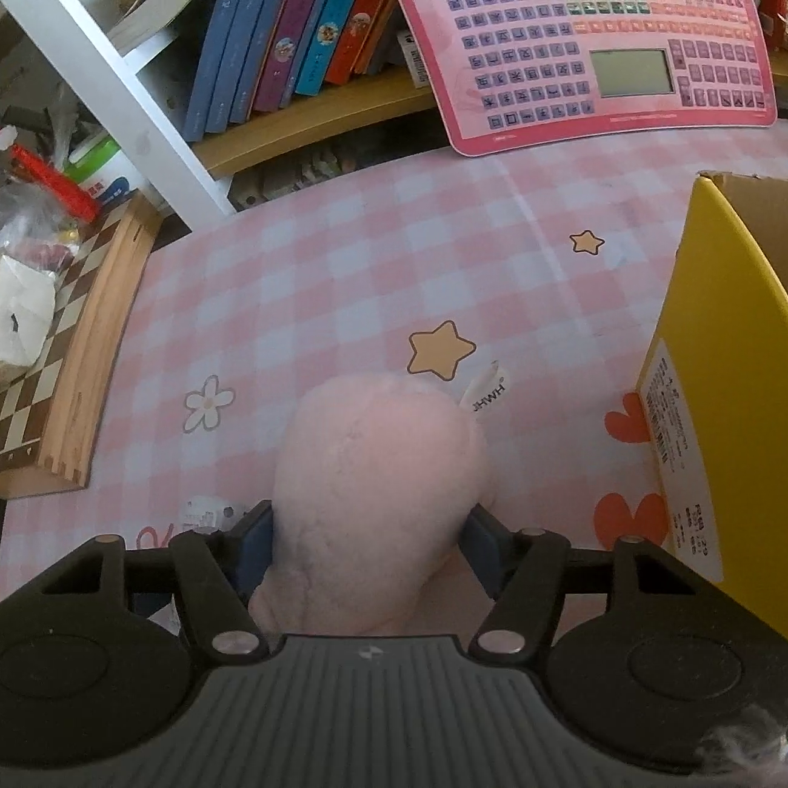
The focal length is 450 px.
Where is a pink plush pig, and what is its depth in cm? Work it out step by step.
Location: (377, 485)
Edges: (272, 491), (460, 527)
Size in pixels = √((460 − 272)² + (527 − 491)²) = 191 px
Real size ≈ 5.6 cm
Depth = focal length × real size ÷ size in pixels = 450 × 5.6 ÷ 191 = 13.2 cm
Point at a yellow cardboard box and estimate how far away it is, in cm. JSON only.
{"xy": [747, 394], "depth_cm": 8.3}
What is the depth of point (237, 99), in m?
0.341
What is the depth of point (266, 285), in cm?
29.8
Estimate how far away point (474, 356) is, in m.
0.221
